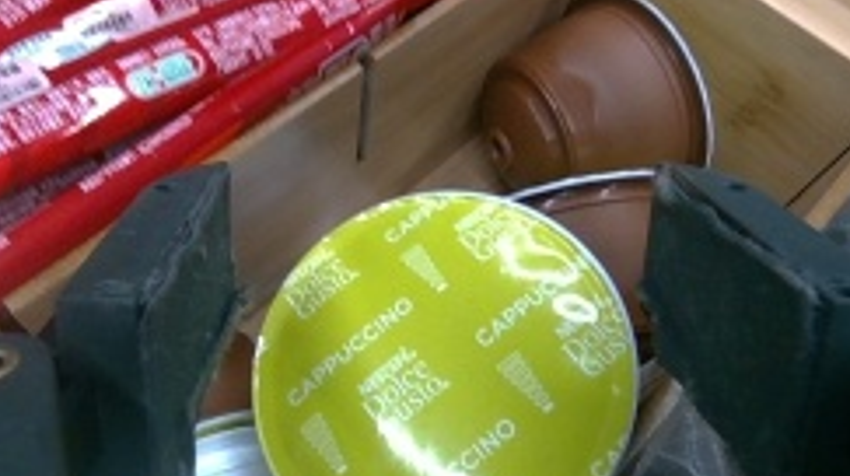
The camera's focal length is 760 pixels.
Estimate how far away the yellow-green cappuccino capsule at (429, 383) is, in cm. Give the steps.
True span ~ 4.9 cm
Edges: (253, 383), (634, 383)
Apparent span = 634 - 253 = 381 px
Distance from the camera = focal length * true span / apparent span = 760 * 4.9 / 381 = 9.8 cm
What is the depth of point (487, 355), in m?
0.102
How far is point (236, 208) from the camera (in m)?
0.131
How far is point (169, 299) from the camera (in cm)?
7.2
